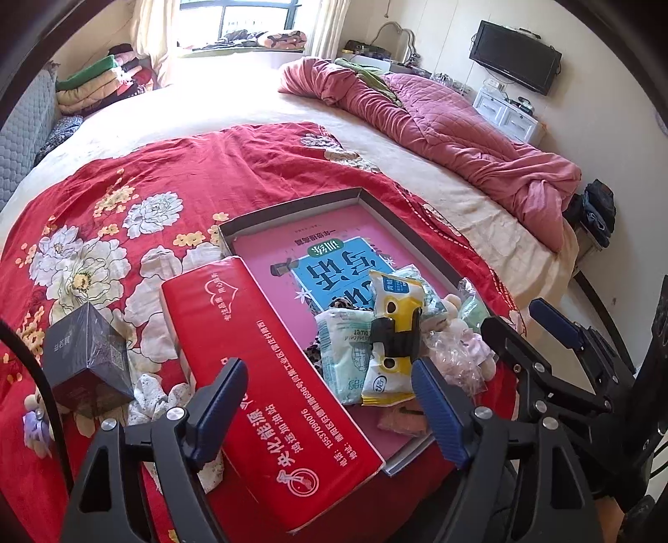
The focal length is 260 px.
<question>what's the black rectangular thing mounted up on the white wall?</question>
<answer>It's a flat-screen TV.</answer>
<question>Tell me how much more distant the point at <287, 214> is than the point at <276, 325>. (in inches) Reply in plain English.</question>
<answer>Relative to the point at <276, 325>, the point at <287, 214> is further back by 6.5 in.</answer>
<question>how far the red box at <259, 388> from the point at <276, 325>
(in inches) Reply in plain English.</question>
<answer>The segment joining the red box at <259, 388> and the point at <276, 325> has a length of 1.7 in.</answer>
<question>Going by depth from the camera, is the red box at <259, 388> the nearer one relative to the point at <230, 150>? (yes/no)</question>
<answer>yes</answer>
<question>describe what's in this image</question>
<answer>Black gripper arms with blue pads reach over a bed with a red floral cover, where an open box holds small packets and other items, with folded clothes, a pink quilt and a wall-mounted TV behind.</answer>
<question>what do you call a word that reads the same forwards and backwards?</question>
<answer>a palindrome</answer>
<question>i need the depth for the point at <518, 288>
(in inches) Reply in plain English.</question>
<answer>The camera is separated from the point at <518, 288> by 14.4 in.</answer>
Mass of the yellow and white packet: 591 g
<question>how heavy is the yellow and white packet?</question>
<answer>The yellow and white packet has a mass of 591 g.</answer>
